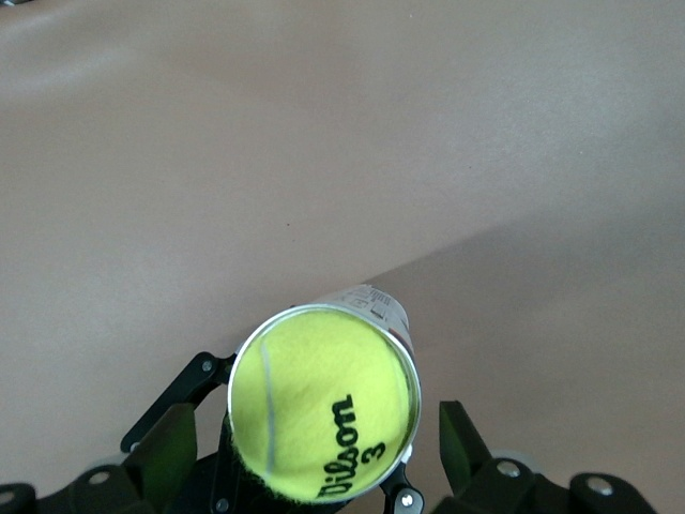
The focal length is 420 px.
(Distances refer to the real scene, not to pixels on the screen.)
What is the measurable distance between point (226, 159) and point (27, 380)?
294 millimetres

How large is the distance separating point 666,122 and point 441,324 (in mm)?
242

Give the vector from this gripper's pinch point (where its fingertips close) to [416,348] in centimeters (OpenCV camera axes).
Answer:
(7.3, 1.9, 19.7)

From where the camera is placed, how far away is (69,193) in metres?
0.380

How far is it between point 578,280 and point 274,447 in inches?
11.76

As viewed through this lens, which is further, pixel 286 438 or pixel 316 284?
pixel 316 284

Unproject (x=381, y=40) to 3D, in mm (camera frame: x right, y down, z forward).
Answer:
(31, -182, 343)

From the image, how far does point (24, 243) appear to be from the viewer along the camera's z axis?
388 mm

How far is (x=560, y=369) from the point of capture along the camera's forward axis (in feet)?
1.150

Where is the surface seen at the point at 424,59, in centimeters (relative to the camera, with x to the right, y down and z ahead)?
(6.6, -16.5, 34.1)

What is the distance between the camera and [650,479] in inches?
13.79

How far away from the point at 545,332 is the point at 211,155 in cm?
32.6

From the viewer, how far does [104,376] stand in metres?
0.392

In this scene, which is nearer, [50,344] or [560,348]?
[560,348]

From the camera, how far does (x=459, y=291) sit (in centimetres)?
35.3

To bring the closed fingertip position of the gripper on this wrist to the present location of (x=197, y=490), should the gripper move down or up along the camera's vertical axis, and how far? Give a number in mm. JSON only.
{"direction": "down", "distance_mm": 40}

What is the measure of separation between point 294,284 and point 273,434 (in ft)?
0.733

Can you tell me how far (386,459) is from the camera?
149mm

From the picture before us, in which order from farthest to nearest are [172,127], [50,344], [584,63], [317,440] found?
[50,344], [172,127], [584,63], [317,440]

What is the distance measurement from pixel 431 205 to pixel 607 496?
277mm

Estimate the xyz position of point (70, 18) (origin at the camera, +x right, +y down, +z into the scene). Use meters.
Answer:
(-0.245, -0.214, 0.366)

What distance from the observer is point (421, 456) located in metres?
0.368

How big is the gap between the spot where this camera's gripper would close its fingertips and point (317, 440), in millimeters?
19

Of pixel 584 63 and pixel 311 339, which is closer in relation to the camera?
pixel 311 339

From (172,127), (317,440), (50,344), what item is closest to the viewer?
(317,440)

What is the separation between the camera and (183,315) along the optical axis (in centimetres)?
37.9

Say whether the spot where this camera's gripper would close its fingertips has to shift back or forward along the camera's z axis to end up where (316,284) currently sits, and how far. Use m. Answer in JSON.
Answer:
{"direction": "forward", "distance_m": 0.201}
